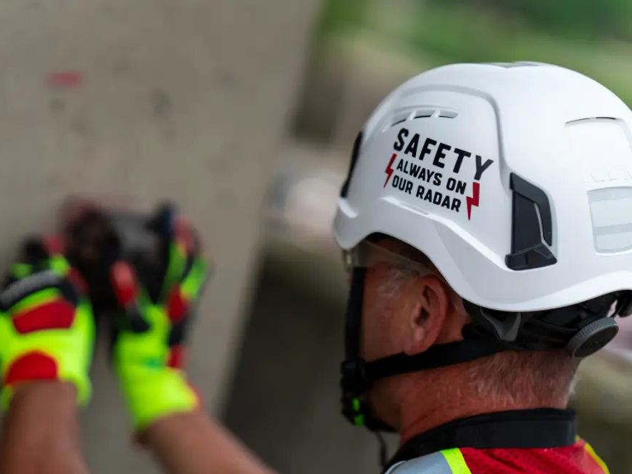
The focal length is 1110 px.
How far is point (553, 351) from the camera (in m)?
0.815
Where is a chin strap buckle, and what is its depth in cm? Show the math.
Location: (354, 390)
Edges: (352, 359), (356, 425)
Size in the image = √((356 − 352)² + (425 − 359)²) = 66 px
Actual size ≈ 5.5 cm
Depth = focal length × actual size / size in the image = 1110 × 5.5 / 66 = 92.5 cm
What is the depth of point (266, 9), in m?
1.164
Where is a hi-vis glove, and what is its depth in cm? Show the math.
Location: (158, 322)
Edges: (139, 433), (171, 207)
Size in the image = √((171 − 139)² + (433 − 207)²) = 228 px
Actual size ≈ 22.1 cm
Depth = focal length × actual size / size in the image = 1110 × 22.1 / 228 = 107.6 cm
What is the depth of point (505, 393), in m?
0.810
